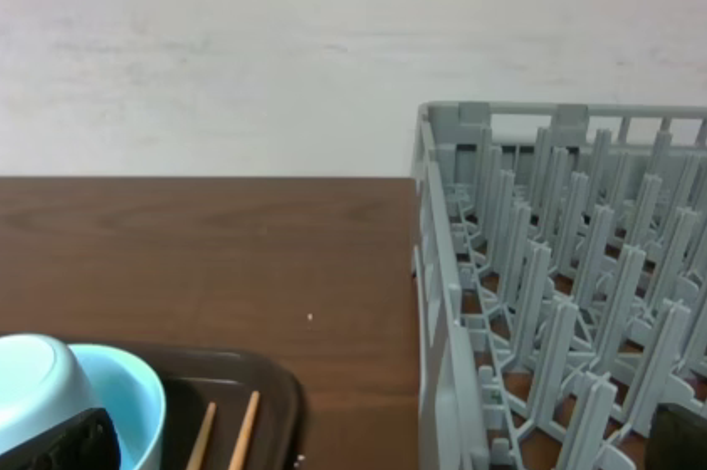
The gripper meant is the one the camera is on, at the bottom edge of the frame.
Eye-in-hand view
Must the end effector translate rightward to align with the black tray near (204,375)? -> no
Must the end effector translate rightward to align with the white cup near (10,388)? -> no
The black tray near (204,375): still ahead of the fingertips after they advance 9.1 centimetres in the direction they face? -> yes
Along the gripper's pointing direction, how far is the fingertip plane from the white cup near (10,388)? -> 9.8 centimetres ahead.
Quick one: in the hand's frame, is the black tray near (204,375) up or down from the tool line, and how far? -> It's 13.9 centimetres down.
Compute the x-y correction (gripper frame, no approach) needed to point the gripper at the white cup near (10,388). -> Move 14.1 centimetres left and 6.5 centimetres down.
